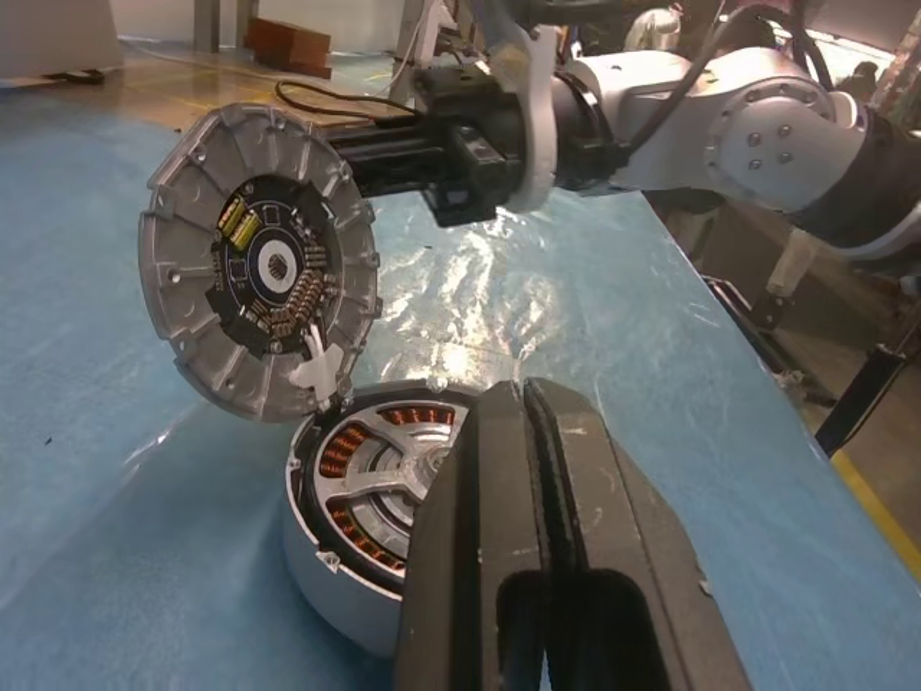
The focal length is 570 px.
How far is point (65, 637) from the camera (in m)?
0.140
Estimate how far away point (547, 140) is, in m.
0.215
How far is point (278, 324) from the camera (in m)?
0.170
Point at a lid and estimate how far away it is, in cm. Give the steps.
Pixel: (256, 258)
Opposite edges: (249, 104), (268, 421)
Apparent span = √((268 − 249)² + (421 − 104)²) = 318 px
True span ≈ 8.8 cm
Depth = focal length × true span / apparent span = 570 × 8.8 / 318 = 15.8 cm
